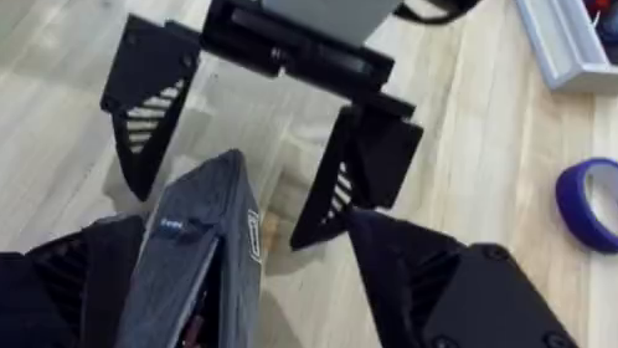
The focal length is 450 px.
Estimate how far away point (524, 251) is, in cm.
42.8
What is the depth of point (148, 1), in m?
0.41
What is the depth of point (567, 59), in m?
0.51
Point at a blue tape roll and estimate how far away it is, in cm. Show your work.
Pixel: (608, 173)
Edge pixels: (595, 158), (595, 249)
Apparent size = 249 - 158 = 91 px
Real size ≈ 9.3 cm
Depth = focal length · real size / apparent size = 450 · 9.3 / 91 = 46.0 cm
